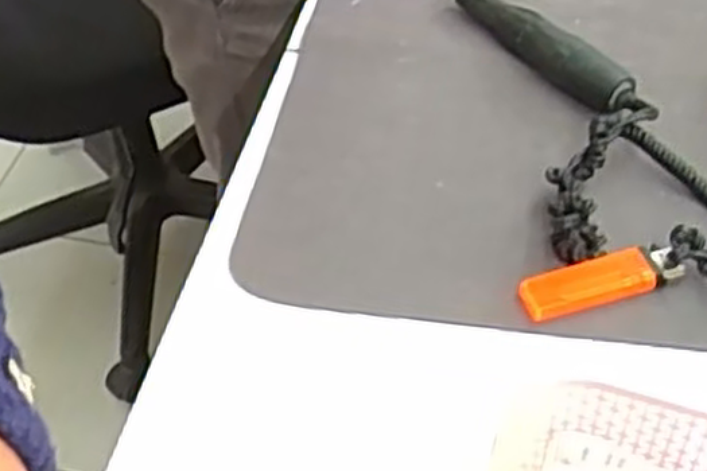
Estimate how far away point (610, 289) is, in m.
0.492
